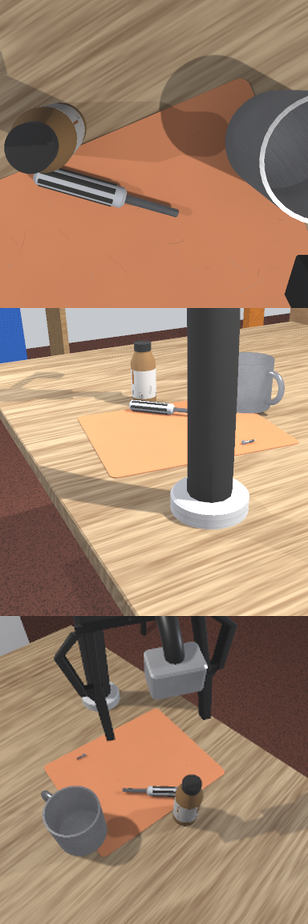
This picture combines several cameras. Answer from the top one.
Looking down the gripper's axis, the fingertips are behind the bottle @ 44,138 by 11.6 centimeters.
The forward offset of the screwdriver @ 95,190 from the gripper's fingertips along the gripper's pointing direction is 18.0 centimeters.
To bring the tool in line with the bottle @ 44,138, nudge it left.
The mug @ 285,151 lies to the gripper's right.
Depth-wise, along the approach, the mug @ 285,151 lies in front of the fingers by 19.5 centimeters.
